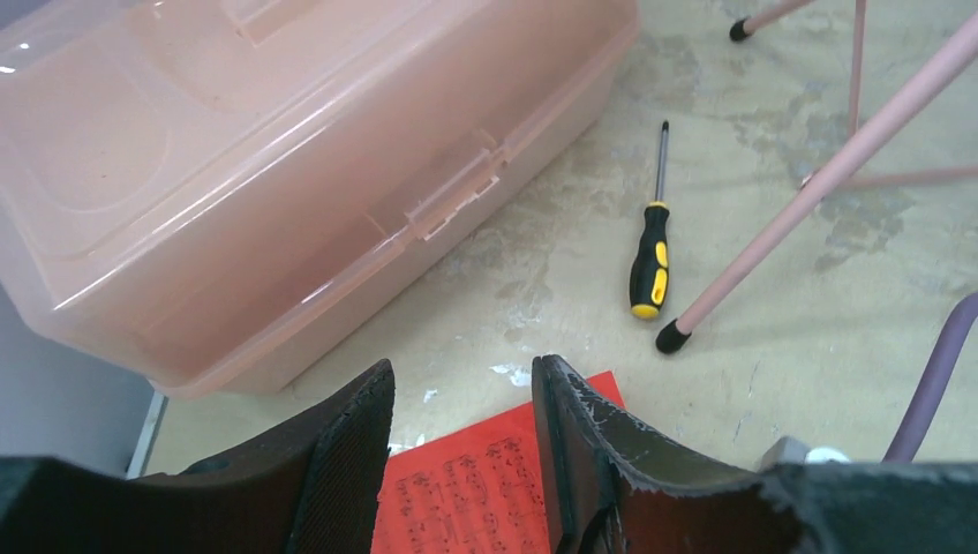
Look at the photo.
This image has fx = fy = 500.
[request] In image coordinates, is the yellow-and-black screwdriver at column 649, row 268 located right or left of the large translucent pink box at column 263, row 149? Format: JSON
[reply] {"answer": "right"}
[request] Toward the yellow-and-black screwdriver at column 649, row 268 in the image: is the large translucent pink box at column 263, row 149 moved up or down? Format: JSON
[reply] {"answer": "down"}
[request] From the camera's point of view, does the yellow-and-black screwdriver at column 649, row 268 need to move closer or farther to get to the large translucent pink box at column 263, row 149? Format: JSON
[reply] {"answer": "closer"}
